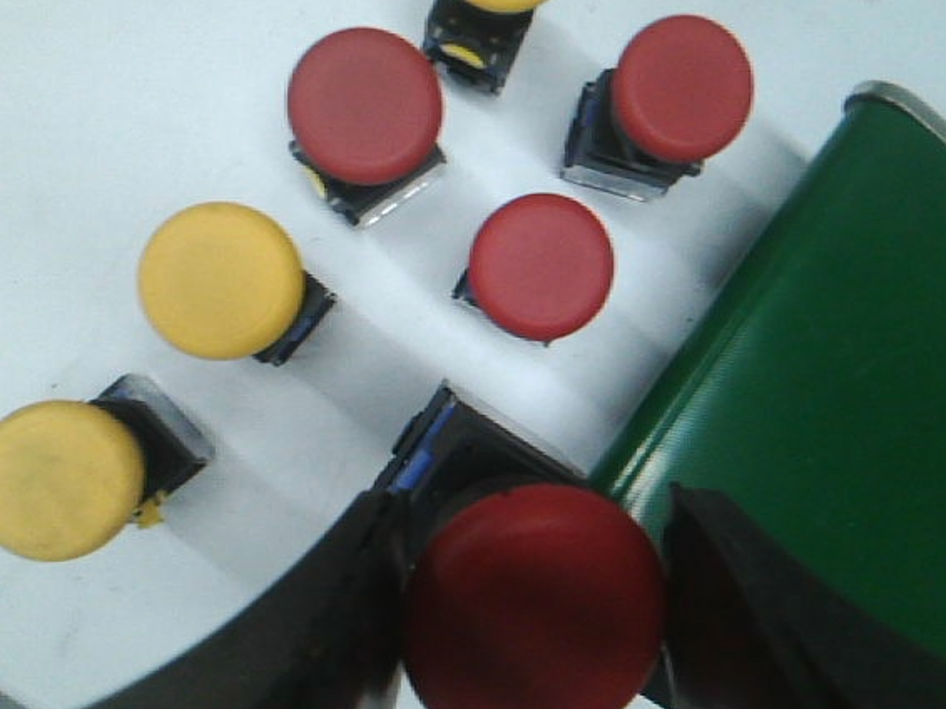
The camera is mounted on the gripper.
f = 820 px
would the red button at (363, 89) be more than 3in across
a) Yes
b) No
b)
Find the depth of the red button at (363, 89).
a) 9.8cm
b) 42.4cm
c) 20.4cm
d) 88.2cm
c)
